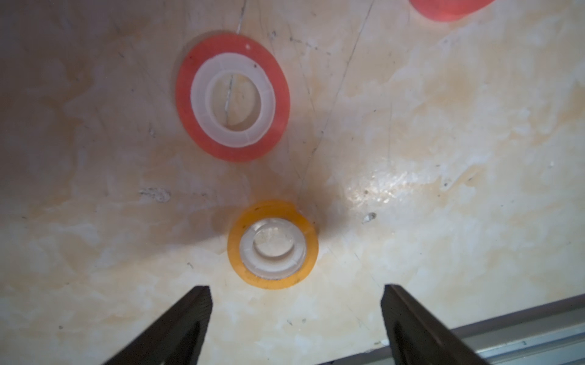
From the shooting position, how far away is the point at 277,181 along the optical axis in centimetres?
11.8

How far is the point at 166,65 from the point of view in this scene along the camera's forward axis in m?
0.10

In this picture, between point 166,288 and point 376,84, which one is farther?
point 166,288

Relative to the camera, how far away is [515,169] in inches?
4.82

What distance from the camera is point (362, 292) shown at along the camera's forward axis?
0.471 feet

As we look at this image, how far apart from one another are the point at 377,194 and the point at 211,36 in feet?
0.39

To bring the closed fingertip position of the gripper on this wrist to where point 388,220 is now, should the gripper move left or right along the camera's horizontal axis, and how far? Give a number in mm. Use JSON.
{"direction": "right", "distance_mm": 59}

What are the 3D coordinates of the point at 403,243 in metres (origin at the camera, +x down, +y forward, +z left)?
(0.039, 0.133, -0.072)

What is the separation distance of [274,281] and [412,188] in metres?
0.10

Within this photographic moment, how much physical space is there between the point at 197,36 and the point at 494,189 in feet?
0.60

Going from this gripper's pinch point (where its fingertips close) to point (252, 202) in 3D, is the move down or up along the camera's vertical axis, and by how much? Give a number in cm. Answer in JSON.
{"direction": "up", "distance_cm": 3.8}

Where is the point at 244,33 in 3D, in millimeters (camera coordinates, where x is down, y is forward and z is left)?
(-65, 97, 23)

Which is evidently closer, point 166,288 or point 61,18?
point 61,18

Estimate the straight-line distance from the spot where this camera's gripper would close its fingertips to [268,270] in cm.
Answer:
4.1

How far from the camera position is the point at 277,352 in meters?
0.16

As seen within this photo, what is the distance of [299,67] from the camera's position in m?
0.10

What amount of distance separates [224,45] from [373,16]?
0.07 m

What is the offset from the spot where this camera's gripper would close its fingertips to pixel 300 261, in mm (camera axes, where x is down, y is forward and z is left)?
(-3, 34, -4)

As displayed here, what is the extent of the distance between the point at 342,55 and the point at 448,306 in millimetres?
177

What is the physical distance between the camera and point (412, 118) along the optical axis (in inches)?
4.38

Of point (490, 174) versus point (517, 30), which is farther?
point (490, 174)

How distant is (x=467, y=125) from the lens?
11.4cm

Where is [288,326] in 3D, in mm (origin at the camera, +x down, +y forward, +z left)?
(100, 149, 4)

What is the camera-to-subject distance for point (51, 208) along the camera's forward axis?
11.6cm

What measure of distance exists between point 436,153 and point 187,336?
14.8 cm
